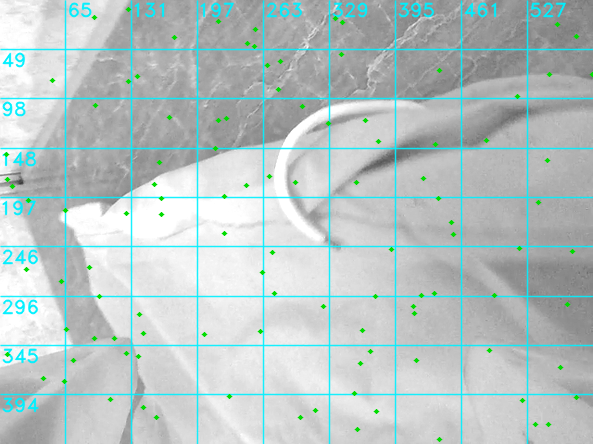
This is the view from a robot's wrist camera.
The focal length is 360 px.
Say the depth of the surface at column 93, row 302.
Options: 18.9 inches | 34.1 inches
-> 18.9 inches
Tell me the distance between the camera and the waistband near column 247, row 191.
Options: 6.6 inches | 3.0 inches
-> 6.6 inches
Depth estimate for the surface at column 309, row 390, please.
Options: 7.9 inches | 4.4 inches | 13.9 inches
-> 7.9 inches
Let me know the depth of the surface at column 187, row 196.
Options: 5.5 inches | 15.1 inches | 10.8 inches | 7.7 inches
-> 7.7 inches
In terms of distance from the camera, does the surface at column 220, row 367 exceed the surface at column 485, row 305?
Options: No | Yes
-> Yes
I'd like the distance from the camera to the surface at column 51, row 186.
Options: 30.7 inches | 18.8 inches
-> 18.8 inches
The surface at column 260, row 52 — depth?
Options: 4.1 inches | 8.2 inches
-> 8.2 inches
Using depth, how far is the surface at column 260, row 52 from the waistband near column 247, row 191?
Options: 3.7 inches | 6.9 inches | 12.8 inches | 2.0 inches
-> 3.7 inches
